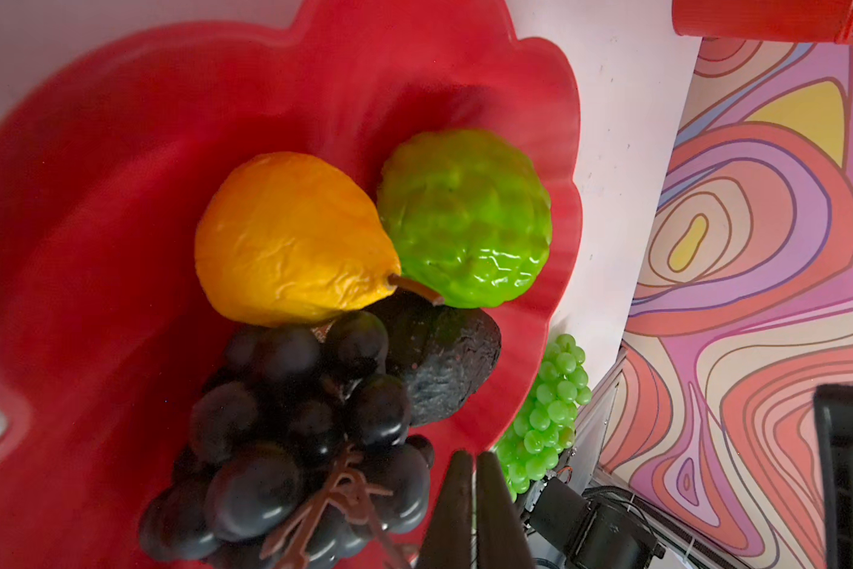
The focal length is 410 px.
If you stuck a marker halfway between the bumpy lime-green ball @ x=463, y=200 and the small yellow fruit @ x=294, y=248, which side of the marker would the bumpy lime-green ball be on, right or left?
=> right
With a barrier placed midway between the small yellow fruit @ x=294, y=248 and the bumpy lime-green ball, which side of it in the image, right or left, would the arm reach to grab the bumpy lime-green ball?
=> right
